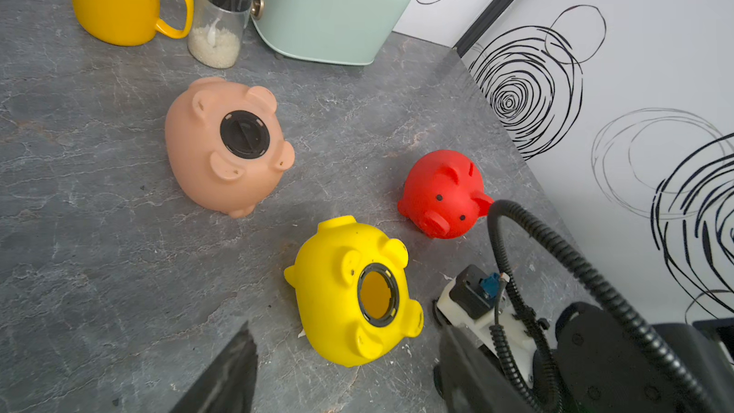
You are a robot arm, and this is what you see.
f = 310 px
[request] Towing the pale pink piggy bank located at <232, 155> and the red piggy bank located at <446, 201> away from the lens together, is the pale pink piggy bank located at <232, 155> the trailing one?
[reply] yes
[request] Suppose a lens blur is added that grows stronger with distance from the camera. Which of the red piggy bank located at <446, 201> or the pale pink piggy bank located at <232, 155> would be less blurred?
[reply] the pale pink piggy bank
